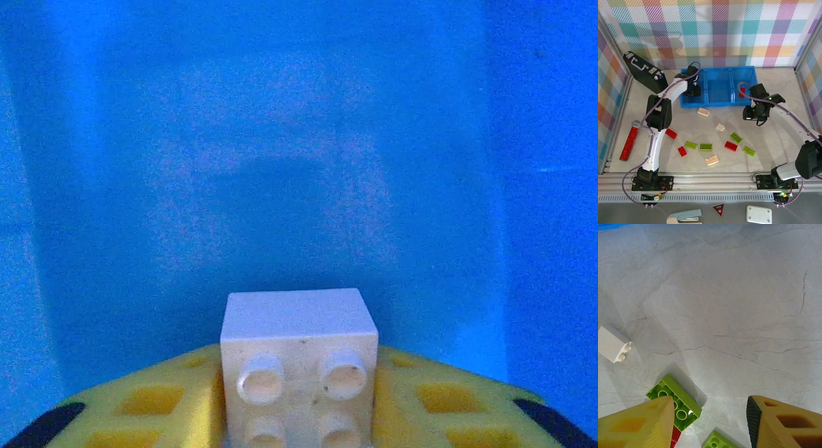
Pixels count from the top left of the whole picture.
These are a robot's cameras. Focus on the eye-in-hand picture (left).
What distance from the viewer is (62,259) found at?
97 mm

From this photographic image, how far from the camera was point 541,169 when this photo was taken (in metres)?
0.099

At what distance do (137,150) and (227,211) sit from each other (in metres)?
0.028

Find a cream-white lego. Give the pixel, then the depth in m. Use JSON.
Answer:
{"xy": [297, 359], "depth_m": 0.073}

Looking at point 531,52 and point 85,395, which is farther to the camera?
point 531,52

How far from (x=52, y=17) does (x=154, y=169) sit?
45 mm

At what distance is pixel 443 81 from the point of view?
0.327 feet

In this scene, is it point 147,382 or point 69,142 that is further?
point 69,142

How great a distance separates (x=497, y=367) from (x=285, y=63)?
0.105 m

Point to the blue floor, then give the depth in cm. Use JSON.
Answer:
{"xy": [280, 168], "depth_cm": 9.9}

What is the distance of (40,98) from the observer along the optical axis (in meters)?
0.094

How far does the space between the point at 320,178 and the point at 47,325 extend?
3.30 inches

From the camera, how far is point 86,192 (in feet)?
0.317

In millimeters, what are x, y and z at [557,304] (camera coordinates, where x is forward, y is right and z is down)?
(99, 72, 22)

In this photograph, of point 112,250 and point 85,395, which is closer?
point 85,395

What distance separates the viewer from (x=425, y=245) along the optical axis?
103mm

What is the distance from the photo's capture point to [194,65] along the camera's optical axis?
9.6 centimetres

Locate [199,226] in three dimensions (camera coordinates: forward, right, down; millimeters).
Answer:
(99, -25, 0)

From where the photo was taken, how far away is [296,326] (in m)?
0.076
